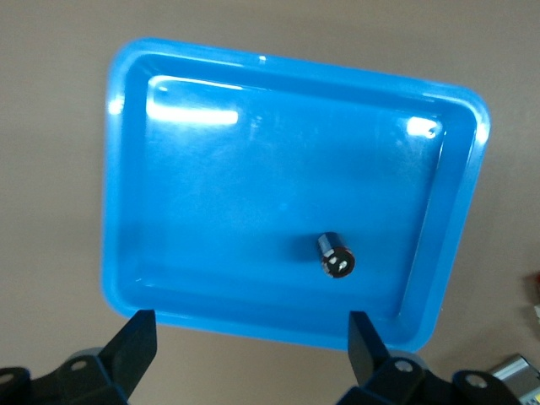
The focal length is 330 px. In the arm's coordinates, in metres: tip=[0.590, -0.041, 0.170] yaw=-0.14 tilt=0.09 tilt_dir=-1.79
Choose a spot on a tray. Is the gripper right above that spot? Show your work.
Tray: pixel (126, 170)
Spot straight below the gripper: (263, 236)
Error right in the image: about -0.124 m
Error up in the image: about 0.072 m
Image right, in the arm's axes = (cos(yaw), sin(yaw)) = (cos(-0.14), sin(-0.14)) = (0.990, -0.140)
Image up, in the arm's axes = (-sin(yaw), cos(yaw)) = (0.140, 0.990)
Move = error right * image right + error up * image up = -0.124 * (0.990, -0.140) + 0.072 * (0.140, 0.990) = (-0.113, 0.089) m
New position = tip + move = (0.590, -0.041) + (-0.113, 0.089) = (0.477, 0.048) m
Distance to move = sqrt((-0.113)^2 + 0.089^2) = 0.144 m
Lined up (within 0.02 m)? 0.144 >= 0.02, so no
